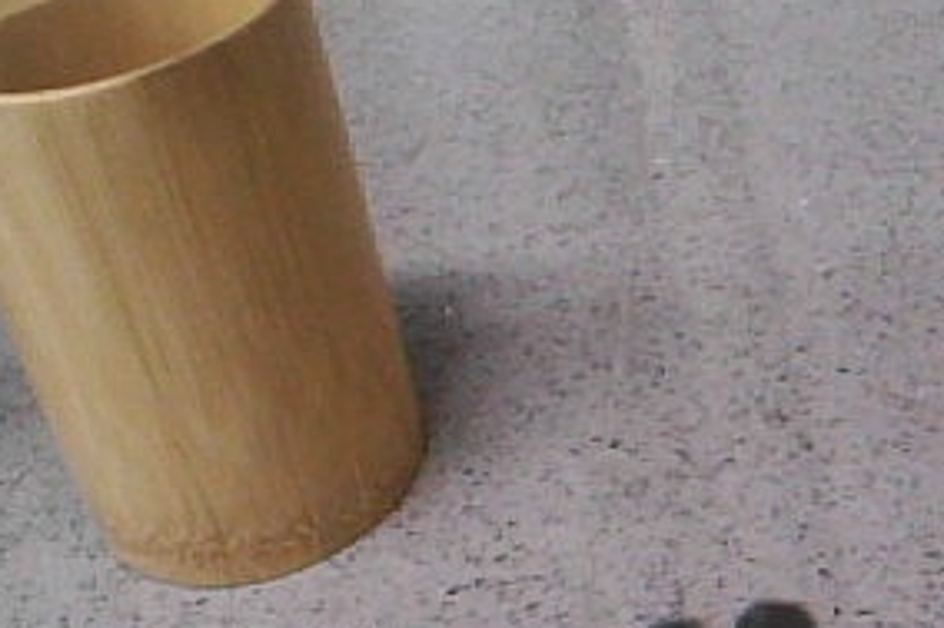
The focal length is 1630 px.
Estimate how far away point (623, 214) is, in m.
0.49
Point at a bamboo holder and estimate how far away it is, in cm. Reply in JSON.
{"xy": [118, 88], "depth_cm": 30.1}
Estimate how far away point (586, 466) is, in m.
0.40
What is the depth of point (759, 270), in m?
0.46
